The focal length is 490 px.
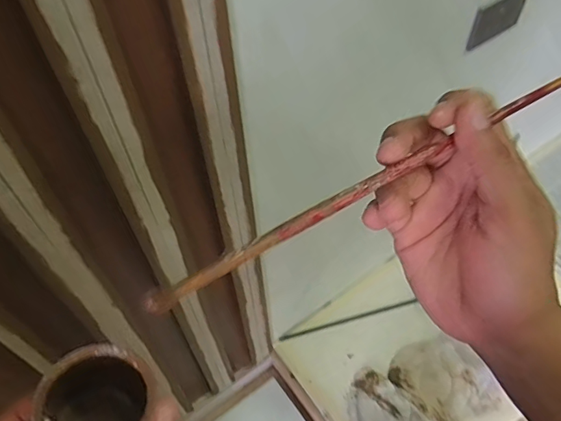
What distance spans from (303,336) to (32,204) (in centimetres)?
78.0

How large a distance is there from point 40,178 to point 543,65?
1479mm

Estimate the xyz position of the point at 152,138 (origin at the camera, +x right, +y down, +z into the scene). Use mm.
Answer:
(-122, -69, 463)

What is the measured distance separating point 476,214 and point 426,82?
51.6cm

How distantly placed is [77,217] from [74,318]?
0.16m

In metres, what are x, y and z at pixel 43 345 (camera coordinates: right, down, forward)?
(-0.269, 0.153, 0.561)

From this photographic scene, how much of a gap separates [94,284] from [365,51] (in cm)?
42.1

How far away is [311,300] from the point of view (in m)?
1.12

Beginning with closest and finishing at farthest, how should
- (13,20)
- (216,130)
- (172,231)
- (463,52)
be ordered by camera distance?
(13,20) < (216,130) < (172,231) < (463,52)

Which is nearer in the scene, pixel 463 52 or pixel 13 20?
pixel 13 20

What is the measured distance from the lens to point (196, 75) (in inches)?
17.55

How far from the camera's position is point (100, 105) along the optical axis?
0.41m

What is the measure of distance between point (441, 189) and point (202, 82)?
26.3 cm

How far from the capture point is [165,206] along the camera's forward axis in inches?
21.24

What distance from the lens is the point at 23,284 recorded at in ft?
1.60

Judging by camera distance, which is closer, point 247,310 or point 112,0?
point 112,0

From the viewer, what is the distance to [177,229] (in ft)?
1.90

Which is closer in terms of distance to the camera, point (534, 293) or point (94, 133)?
point (534, 293)

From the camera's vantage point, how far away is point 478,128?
0.804ft

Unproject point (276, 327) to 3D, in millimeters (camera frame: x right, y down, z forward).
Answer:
(-8, 264, 1113)

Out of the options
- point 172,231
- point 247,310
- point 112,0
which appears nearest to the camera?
point 112,0

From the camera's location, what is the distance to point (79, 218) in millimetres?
477

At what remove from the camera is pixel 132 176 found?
479mm
